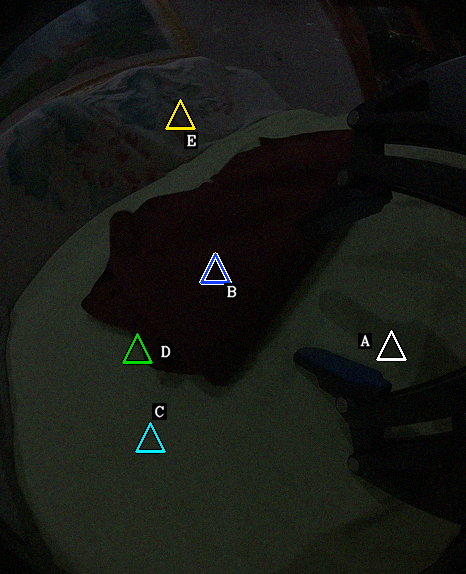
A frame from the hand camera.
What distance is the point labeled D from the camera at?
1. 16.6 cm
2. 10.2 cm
1. 16.6 cm
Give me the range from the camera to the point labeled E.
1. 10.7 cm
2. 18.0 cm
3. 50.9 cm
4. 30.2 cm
3. 50.9 cm
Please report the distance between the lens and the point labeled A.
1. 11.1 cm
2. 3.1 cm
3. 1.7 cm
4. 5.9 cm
1. 11.1 cm
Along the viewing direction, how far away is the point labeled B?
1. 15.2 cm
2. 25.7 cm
1. 15.2 cm
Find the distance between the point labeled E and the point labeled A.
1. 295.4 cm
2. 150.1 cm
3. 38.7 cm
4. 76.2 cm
4. 76.2 cm
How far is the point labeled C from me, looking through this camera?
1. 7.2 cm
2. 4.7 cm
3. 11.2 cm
3. 11.2 cm
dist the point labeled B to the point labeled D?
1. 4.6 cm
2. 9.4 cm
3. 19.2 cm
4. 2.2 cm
2. 9.4 cm
